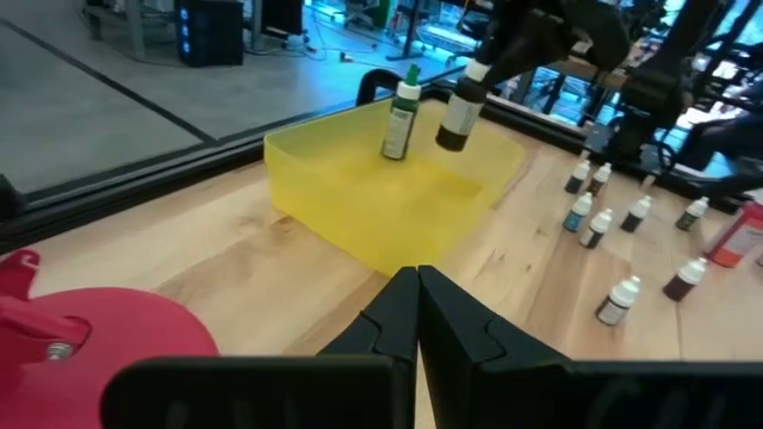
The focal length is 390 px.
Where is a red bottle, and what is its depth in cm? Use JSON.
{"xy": [740, 234], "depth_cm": 44.1}
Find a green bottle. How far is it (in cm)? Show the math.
Pixel: (403, 111)
Edges: (391, 159), (415, 65)
Size in the image = sqrt((415 - 391)^2 + (159 - 65)^2) = 97 px
Physical size ≈ 11.8 cm
Distance = focal length * physical size / size in the image = 390 * 11.8 / 97 = 47.4 cm
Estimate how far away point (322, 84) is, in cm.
343.5
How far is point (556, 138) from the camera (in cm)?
70.3
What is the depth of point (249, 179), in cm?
40.6
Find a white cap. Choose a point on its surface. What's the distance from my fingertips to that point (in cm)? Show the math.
Where the fingertips would meet: pixel (419, 285), depth ≈ 11.0 cm
White cap: pixel (693, 272), depth ≈ 37.0 cm
Forward = object depth - fingertip depth = 37.0 - 11.0 = 26.0 cm
Right of the fingertips ≈ 29.0 cm
Down from the fingertips ≈ 3.3 cm
Straight-line distance = sqrt(forward^2 + right^2 + down^2) = sqrt(26.0^2 + 29.0^2 + 3.3^2) = 39.1 cm
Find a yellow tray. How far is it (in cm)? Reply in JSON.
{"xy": [370, 222], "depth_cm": 31.2}
